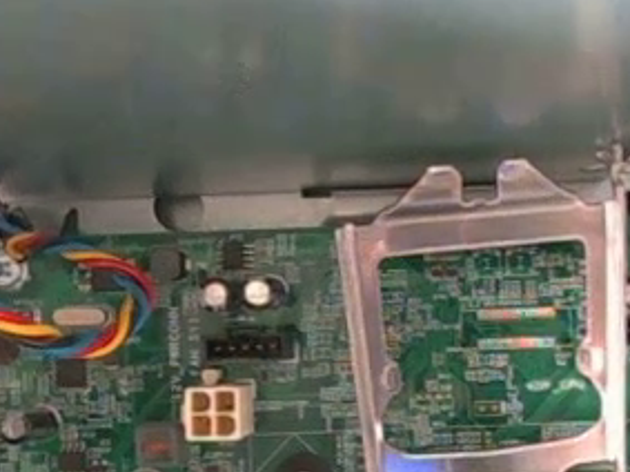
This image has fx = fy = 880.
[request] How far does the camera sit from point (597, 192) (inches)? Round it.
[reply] 7 inches.
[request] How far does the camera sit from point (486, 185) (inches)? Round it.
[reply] 7 inches.
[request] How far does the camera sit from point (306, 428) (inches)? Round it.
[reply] 7 inches.
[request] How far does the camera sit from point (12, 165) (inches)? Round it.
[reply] 6 inches.
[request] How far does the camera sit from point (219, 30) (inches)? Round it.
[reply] 4 inches.
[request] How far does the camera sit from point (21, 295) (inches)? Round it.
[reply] 7 inches.
